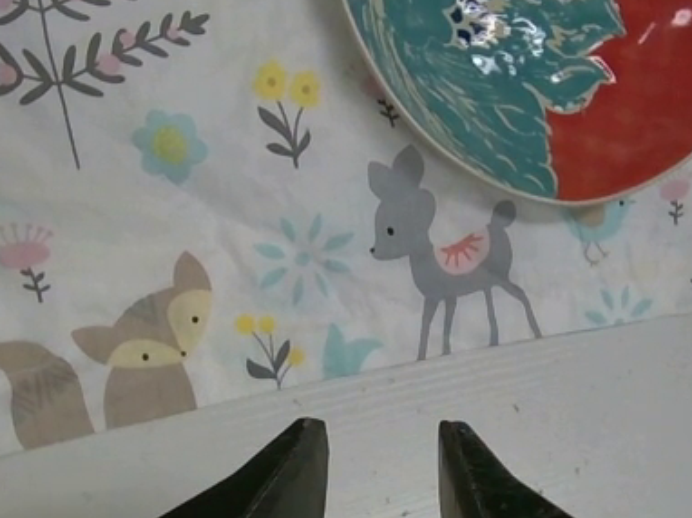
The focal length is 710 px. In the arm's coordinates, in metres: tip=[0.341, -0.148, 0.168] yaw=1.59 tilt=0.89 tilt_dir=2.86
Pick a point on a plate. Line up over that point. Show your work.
Plate: pixel (567, 51)
Spot straight below the gripper: (261, 377)
Offset right in the picture ≈ 0.139 m
Offset up in the picture ≈ 0.145 m
Picture right, in the arm's axes = (cos(yaw), sin(yaw)) = (cos(1.59), sin(1.59)) = (-0.019, 1.000)
Picture up, in the arm's axes = (-sin(yaw), cos(yaw)) = (-1.000, -0.019)
Move = offset right × picture right + offset up × picture up = 0.139 × (-0.019, 1.000) + 0.145 × (-1.000, -0.019) = (-0.148, 0.136) m
Target = tip + move = (0.341, -0.148) + (-0.148, 0.136) = (0.193, -0.012) m
Distance to move = √((-0.148)² + 0.136²) = 0.201 m
Lined up to begin with (within 0.02 m)? 0.201 ≥ 0.02, so no
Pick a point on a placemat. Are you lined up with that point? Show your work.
Placemat: pixel (116, 151)
Spot straight below the gripper: (261, 377)
Offset right in the picture ≈ -0.054 m
Offset up in the picture ≈ 0.088 m
Picture right, in the arm's axes = (cos(yaw), sin(yaw)) = (cos(1.59), sin(1.59)) = (-0.019, 1.000)
Picture up, in the arm's axes = (-sin(yaw), cos(yaw)) = (-1.000, -0.019)
Move = offset right × picture right + offset up × picture up = -0.054 × (-0.019, 1.000) + 0.088 × (-1.000, -0.019) = (-0.087, -0.056) m
Target = tip + move = (0.341, -0.148) + (-0.087, -0.056) = (0.254, -0.204) m
Distance to move = √((-0.087)² + (-0.056)²) = 0.103 m
Lined up (within 0.02 m)? 0.103 ≥ 0.02, so no
